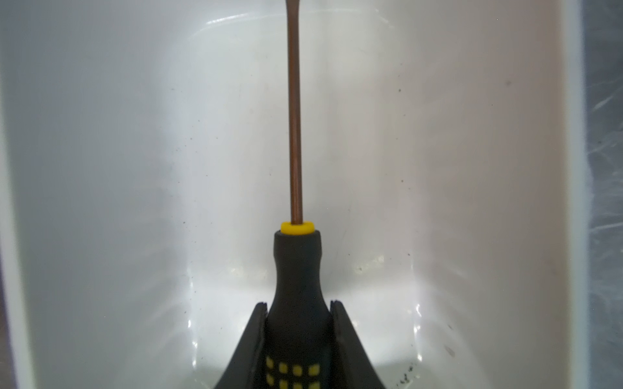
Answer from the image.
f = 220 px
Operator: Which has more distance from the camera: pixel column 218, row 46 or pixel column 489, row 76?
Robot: Pixel column 218, row 46 is the more distant one.
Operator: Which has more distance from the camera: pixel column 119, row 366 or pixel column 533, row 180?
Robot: Pixel column 119, row 366 is the more distant one.
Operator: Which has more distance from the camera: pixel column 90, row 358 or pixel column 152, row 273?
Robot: Pixel column 152, row 273 is the more distant one.
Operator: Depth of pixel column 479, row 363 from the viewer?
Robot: Pixel column 479, row 363 sits about 0.090m away.
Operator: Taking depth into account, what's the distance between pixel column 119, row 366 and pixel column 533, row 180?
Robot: It comes to 0.161m.
